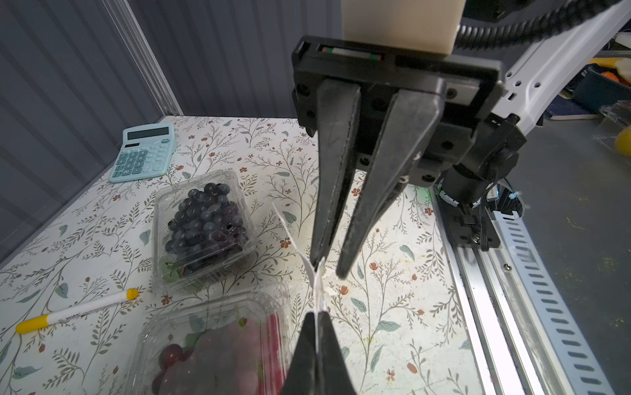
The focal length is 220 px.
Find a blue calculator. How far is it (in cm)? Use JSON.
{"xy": [148, 147], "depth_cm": 52.1}
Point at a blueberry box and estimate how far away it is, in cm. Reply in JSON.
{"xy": [202, 223], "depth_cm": 32.3}
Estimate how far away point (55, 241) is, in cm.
38.9
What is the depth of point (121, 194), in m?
0.46
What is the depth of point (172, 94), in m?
0.69
